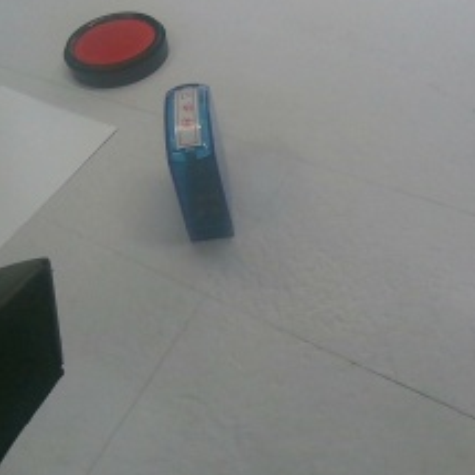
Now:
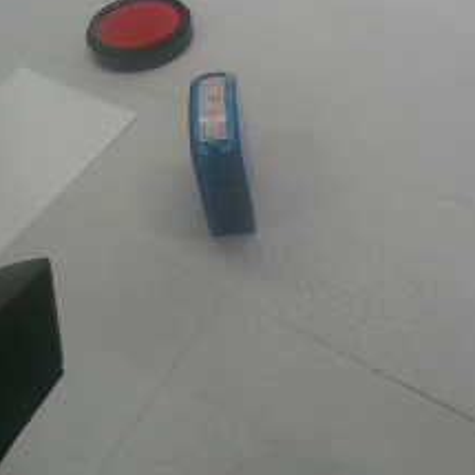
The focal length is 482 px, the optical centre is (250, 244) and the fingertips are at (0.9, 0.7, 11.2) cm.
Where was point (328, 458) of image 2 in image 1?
[309, 448]
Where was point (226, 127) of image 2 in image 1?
[201, 134]
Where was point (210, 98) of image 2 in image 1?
[185, 107]
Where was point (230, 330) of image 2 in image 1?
[212, 330]
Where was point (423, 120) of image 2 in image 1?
[390, 125]
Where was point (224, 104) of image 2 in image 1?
[198, 114]
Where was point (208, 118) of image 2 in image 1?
[183, 126]
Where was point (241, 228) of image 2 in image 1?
[220, 233]
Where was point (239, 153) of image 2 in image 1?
[214, 159]
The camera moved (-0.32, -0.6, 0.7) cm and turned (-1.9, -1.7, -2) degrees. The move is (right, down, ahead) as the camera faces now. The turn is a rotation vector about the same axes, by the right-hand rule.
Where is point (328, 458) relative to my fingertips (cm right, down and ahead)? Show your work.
Match in image 1: (309, 448)
Lens distortion: small
Corrected for the turn = (309, 448) rotated by (1.9, 1.7, 2) degrees = (316, 432)
Parallax in y = 432 − 458 = -26 px
Pixels from centre = 432 − 244 = 188 px
Depth = (focal length × move down − pixels from centre × move ahead) ÷ parallax = (482 × (-0.6) − 188 × 0.7) ÷ (-26) = (-289.2 − 131.6) ÷ (-26) = -420.8 ÷ (-26) = 16.2 cm
Right of the camera = (x − centre x) × depth ÷ focal length = (328 − 250) × 16.2 ÷ 482 = 2.6 cm
Down from the camera = (y − centre y) × depth ÷ focal length = (458 − 244) × 16.2 ÷ 482 = 7.2 cm
From the fingertips = (right, down, depth) − fingertips = (2.6, 7.2, 16.2) − (0.9, 0.7, 11.2) = (1.7, 6.5, 5.0) cm
Is that point where the fingertips would close? no
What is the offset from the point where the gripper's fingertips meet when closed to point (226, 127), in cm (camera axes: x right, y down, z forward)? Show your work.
Match in image 1: (201, 134)
Lens distortion: small
Corrected for the turn = (201, 134) rotated by (1.9, 1.7, 2) degrees = (219, 116)
Parallax in y = 116 − 127 = -11 px
Pixels from centre = 116 − 244 = -128 px
Depth = (focal length × move down − pixels from centre × move ahead) ÷ parallax = (482 × (-0.6) − (-128) × 0.7) ÷ (-11) = (-289.2 − (-89.6)) ÷ (-11) = -199.6 ÷ (-11) = 18.1 cm
Right of the camera = (x − centre x) × depth ÷ focal length = (226 − 250) × 18.1 ÷ 482 = -0.9 cm
Down from the camera = (y − centre y) × depth ÷ focal length = (127 − 244) × 18.1 ÷ 482 = -4.4 cm
From the fingertips = (right, down, depth) − fingertips = (-0.9, -4.4, 18.1) − (0.9, 0.7, 11.2) = (-1.8, -5.1, 6.9) cm
Is that point where the fingertips would close? no
